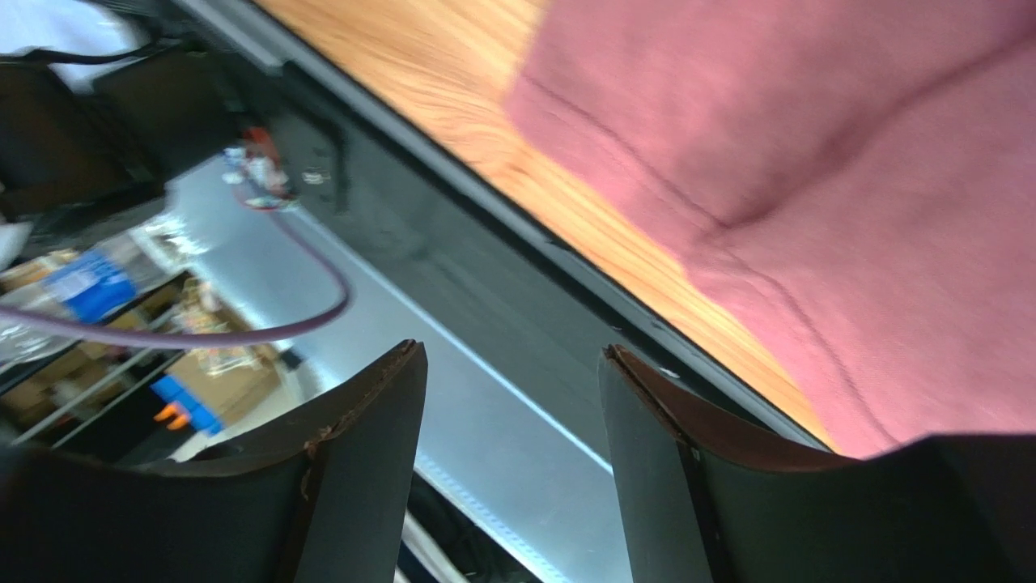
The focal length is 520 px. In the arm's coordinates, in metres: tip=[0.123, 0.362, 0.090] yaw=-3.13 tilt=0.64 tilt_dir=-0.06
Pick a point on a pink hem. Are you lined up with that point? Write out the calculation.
Pink hem: pixel (673, 201)
Where the gripper would land if lowered vertically: (631, 216)
Error right in the picture ≈ 0.013 m
Error up in the picture ≈ 0.011 m
Picture right, in the arm's axes = (cos(yaw), sin(yaw)) = (cos(-3.13), sin(-3.13)) = (-1.000, -0.012)
Picture up, in the arm's axes = (-sin(yaw), cos(yaw)) = (0.012, -1.000)
Move = error right × picture right + error up × picture up = 0.013 × (-1.000, -0.012) + 0.011 × (0.012, -1.000) = (-0.013, -0.011) m
New position = tip + move = (0.123, 0.362) + (-0.013, -0.011) = (0.110, 0.351) m
Length of the move = √((-0.013)² + (-0.011)²) = 0.017 m
Lined up (within 0.02 m)? 0.017 < 0.02, so yes
